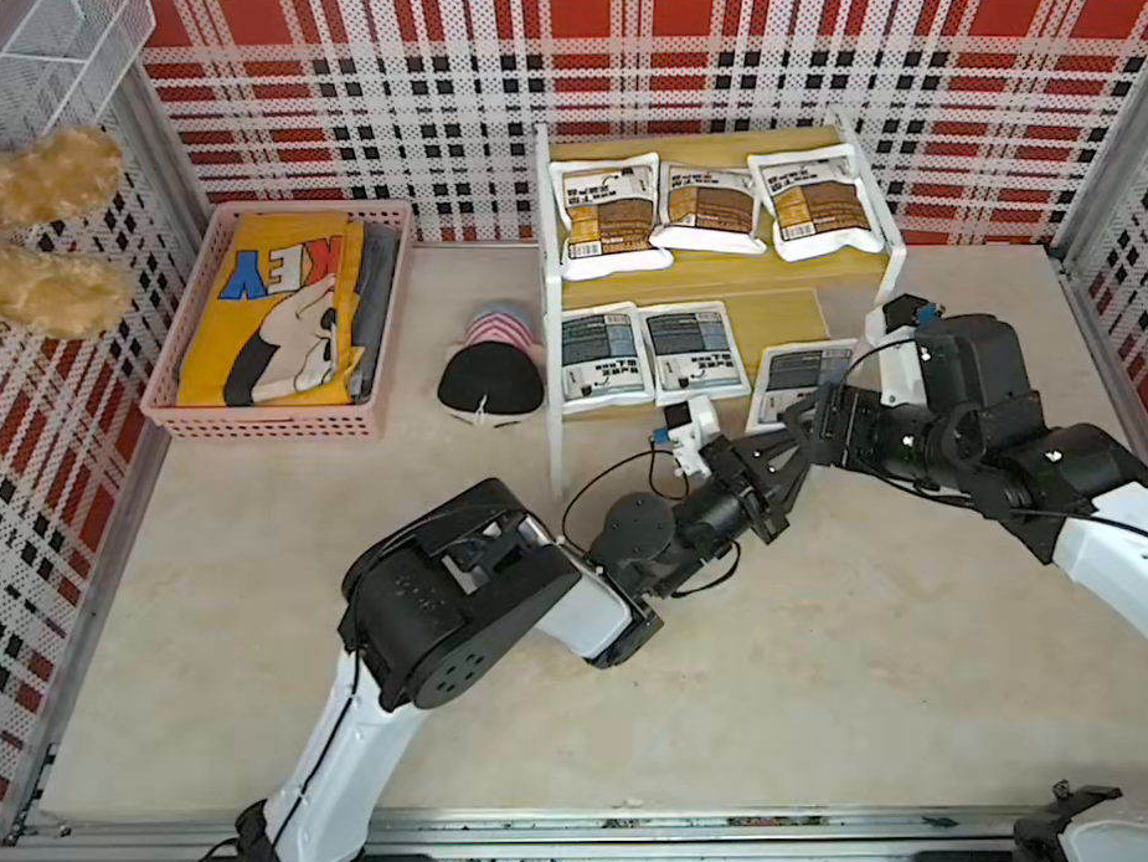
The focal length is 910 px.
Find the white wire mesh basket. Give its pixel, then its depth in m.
(65, 58), 0.793 m
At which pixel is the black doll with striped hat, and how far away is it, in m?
(493, 380), 0.999 m
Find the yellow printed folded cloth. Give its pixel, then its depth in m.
(277, 323), 1.063 m
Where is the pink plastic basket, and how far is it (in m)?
(281, 326), 1.063 m
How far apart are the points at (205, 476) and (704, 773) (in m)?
0.625
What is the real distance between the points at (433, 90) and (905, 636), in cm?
80.7
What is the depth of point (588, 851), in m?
0.783
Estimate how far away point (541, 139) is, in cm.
83.4
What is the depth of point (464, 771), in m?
0.828
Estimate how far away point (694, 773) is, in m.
0.822
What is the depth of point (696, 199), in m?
0.775
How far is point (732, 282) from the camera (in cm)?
74.9
